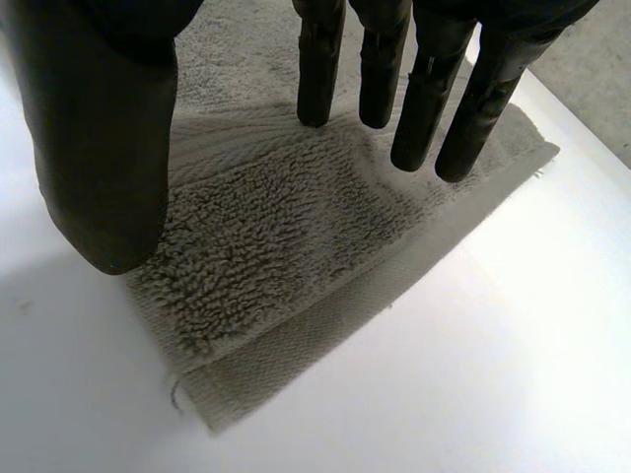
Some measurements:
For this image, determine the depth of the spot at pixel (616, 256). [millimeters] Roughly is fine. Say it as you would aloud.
three hundred twelve millimetres
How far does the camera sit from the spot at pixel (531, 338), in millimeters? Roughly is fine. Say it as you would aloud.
one hundred eighty-eight millimetres
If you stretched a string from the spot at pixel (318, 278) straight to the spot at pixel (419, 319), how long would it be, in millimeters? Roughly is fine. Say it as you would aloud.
forty-nine millimetres
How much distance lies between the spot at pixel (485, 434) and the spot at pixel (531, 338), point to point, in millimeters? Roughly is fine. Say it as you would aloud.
sixty-nine millimetres
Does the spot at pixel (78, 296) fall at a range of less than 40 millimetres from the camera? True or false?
false
